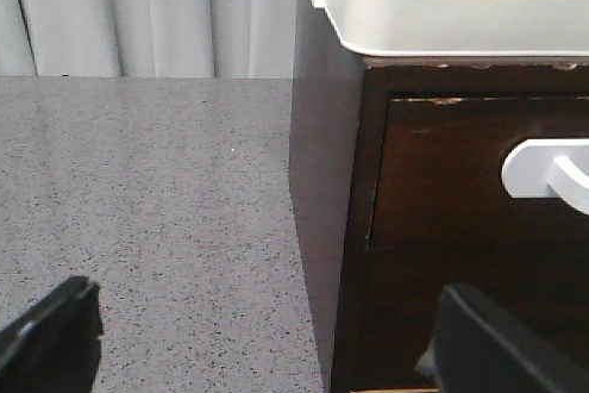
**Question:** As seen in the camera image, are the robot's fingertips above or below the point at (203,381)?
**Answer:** above

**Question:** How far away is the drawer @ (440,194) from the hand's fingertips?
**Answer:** 17.4 cm

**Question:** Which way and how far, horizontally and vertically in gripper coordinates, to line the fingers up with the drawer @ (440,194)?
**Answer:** right: 8.1 cm and down: 4.1 cm

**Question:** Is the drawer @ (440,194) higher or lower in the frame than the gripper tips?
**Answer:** higher

